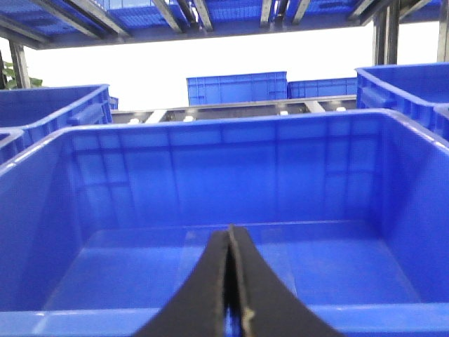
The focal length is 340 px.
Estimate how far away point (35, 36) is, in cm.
173.8
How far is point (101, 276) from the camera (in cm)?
41.0
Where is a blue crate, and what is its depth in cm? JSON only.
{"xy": [265, 86], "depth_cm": 133.5}
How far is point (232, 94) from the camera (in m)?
1.340
